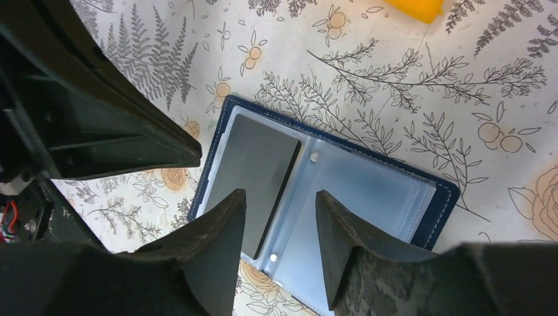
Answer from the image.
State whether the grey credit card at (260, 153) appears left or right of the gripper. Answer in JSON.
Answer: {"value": "left"}
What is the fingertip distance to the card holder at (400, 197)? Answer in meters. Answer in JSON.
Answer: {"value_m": 0.063}
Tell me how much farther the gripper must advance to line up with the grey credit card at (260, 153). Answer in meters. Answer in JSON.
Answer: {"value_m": 0.042}
